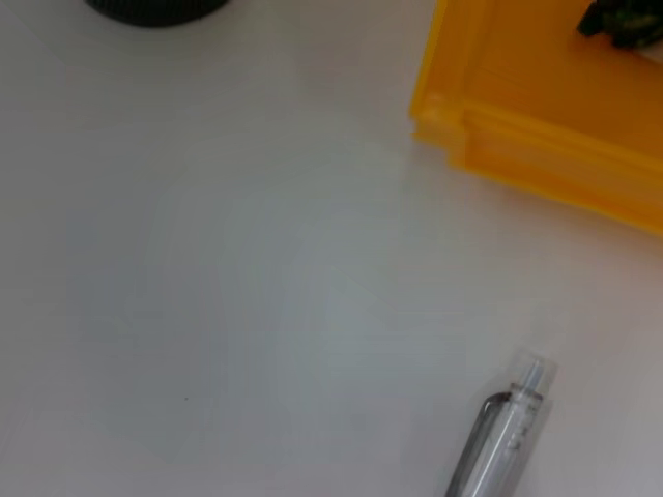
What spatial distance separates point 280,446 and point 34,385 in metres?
0.09

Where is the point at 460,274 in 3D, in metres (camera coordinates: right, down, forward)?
(0.043, 0.009, 0.224)

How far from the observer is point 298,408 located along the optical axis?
21.9 centimetres

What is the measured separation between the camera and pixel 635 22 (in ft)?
0.70

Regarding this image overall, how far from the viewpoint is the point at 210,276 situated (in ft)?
0.74

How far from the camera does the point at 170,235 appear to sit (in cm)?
22.9

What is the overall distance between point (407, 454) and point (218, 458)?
0.07 meters

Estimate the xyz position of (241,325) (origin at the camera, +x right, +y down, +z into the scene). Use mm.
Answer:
(-34, 27, 223)

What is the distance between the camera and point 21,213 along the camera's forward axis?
0.760 feet

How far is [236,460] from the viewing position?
21.6 cm

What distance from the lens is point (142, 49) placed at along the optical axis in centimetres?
24.0

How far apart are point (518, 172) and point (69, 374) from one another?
16.6cm

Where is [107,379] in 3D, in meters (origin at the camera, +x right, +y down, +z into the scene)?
(-0.081, 0.045, 0.222)

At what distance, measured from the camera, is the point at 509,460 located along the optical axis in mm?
213

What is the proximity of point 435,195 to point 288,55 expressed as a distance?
77mm

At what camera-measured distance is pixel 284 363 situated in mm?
221

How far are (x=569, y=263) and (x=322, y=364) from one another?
0.309 ft

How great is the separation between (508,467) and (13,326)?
0.588ft
